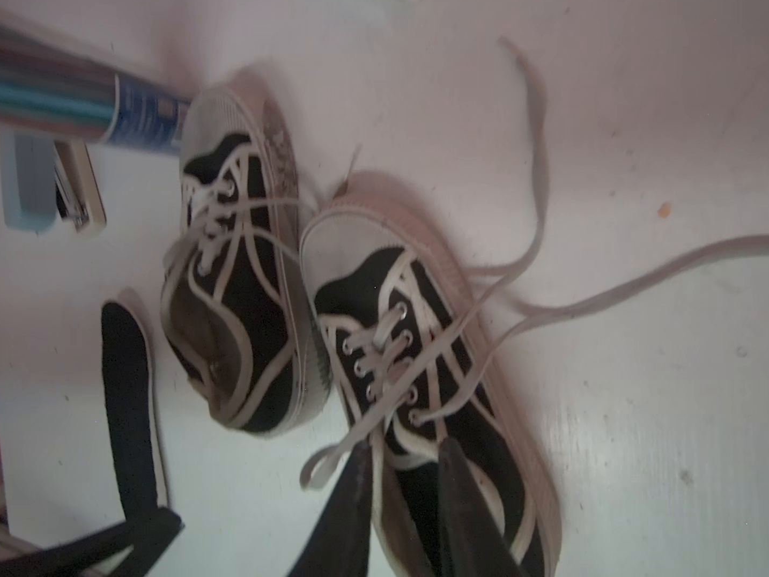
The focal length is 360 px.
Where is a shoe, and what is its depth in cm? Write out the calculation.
Position in the image: (241, 332)
Edge pixels: (203, 92), (260, 435)
Apparent size = sqrt((260 - 203)^2 + (435 - 92)^2) = 348 px
Physical size: about 23.7 cm
Distance from the camera = focal length * physical size / apparent size = 360 * 23.7 / 348 = 24.5 cm
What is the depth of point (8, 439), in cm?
47.8
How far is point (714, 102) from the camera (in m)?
0.189
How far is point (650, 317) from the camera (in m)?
0.203
